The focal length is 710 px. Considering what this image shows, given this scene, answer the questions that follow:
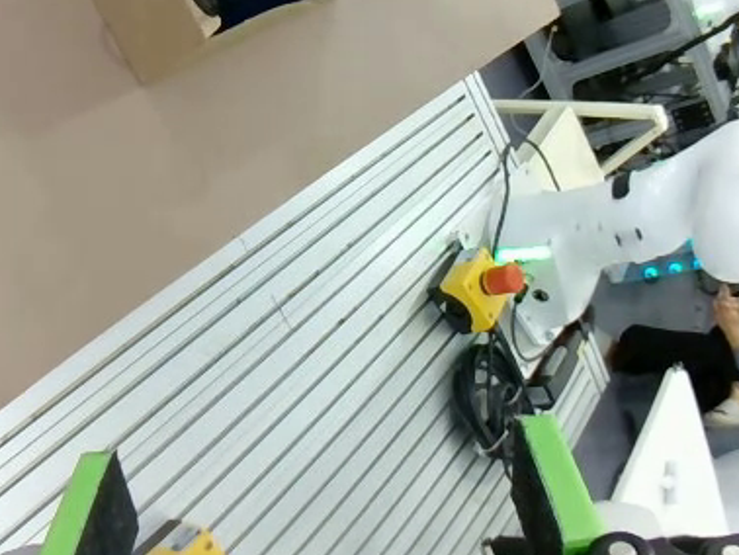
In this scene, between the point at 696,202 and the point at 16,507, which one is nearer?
the point at 16,507

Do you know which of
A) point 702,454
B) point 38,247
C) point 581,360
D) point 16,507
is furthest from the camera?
point 702,454

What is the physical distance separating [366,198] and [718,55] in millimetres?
1977

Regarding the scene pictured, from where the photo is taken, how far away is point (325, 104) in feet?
1.947

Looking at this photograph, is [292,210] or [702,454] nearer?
[292,210]

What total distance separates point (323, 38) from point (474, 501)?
0.608 m

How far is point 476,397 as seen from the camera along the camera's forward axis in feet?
2.872

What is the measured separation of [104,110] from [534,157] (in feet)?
2.655

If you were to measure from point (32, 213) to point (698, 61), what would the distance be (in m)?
2.269

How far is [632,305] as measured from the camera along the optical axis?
281.2 cm

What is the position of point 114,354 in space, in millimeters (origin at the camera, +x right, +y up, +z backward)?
(-217, -68, -579)

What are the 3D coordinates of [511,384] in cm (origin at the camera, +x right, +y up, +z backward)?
(19.2, -14.3, -94.0)

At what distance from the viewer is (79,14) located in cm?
43.3

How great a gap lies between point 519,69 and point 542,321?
74.52 inches

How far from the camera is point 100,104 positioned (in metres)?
0.439

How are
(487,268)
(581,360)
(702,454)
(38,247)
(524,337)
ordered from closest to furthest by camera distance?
(38,247), (487,268), (524,337), (581,360), (702,454)

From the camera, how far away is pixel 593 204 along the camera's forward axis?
86.8cm

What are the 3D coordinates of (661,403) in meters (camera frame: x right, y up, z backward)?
(0.505, -0.218, -1.146)

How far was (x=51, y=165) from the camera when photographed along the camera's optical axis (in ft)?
1.347

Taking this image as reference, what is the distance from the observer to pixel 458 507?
0.873 m

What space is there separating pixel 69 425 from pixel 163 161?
23.8 cm

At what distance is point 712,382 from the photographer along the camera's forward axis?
242.8cm

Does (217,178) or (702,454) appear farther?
(702,454)
